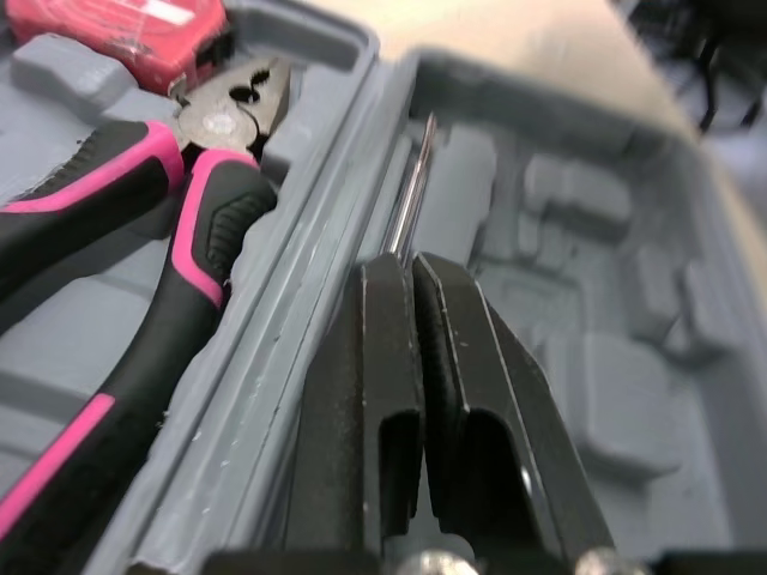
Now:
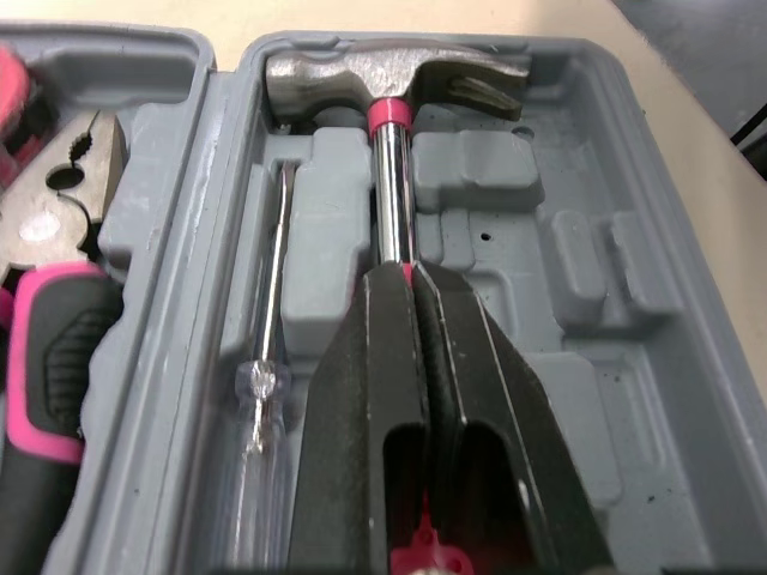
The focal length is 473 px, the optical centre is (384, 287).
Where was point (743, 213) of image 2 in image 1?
out of view
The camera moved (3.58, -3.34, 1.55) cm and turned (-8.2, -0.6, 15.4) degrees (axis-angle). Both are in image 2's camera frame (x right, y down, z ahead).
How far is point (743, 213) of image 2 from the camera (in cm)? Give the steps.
Same point in image 1: out of view, so can't triangulate
Depth ≈ 15.1 cm
